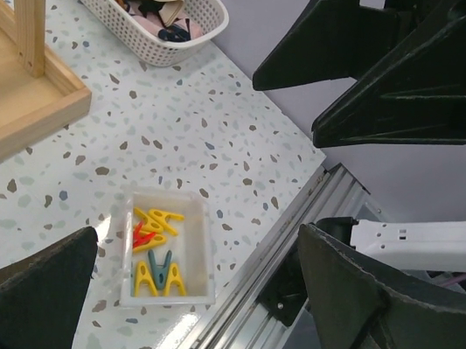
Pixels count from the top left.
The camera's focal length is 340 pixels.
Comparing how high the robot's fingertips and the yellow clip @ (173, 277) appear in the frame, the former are higher.
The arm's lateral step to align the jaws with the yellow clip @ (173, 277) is 0.054 m to the left.
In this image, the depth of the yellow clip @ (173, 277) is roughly 0.496 m.
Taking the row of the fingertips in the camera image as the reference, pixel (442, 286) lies below it.
